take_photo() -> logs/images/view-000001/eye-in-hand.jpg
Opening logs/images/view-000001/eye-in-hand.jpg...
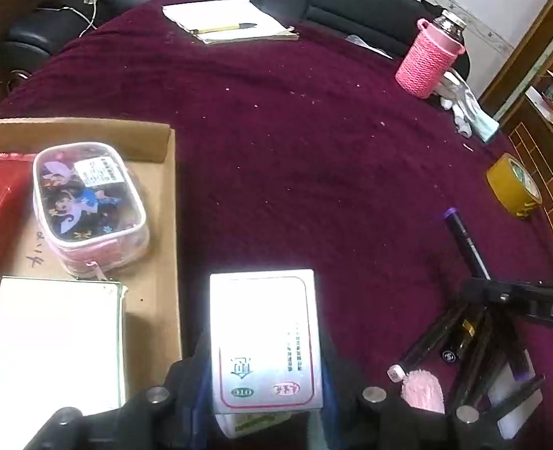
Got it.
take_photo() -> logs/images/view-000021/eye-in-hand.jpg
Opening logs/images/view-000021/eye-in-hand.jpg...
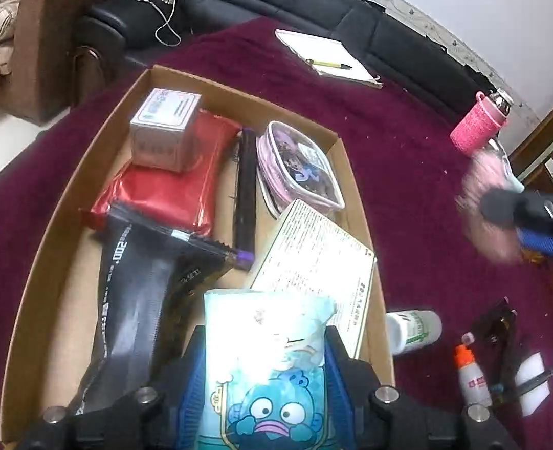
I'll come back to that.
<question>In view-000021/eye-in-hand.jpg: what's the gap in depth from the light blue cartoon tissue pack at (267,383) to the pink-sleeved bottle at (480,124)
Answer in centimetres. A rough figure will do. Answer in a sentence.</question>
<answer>The front-to-back separation from the light blue cartoon tissue pack at (267,383) back to the pink-sleeved bottle at (480,124) is 47 centimetres.</answer>
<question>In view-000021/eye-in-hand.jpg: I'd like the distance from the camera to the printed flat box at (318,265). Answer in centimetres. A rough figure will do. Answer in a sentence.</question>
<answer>The camera's distance to the printed flat box at (318,265) comes out to 18 centimetres.</answer>
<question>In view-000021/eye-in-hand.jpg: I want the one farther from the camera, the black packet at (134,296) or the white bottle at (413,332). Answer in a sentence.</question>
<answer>Of the black packet at (134,296) and the white bottle at (413,332), the more remote from the camera is the white bottle.</answer>
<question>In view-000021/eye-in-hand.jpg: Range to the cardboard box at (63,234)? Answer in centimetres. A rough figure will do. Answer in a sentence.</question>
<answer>The cardboard box at (63,234) appears at a camera distance of 14 centimetres.</answer>
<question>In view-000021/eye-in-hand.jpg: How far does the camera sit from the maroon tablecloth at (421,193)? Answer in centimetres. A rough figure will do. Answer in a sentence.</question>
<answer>The range from the camera to the maroon tablecloth at (421,193) is 40 centimetres.</answer>
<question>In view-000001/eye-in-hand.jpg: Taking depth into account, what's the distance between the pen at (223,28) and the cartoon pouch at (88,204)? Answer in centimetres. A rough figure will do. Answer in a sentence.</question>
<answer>The vector from the pen at (223,28) to the cartoon pouch at (88,204) has a length of 41 centimetres.</answer>
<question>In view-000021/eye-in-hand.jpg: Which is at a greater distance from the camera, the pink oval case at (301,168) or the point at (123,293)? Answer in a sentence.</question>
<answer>When the pink oval case at (301,168) and the point at (123,293) are compared by camera distance, the farther is the pink oval case at (301,168).</answer>
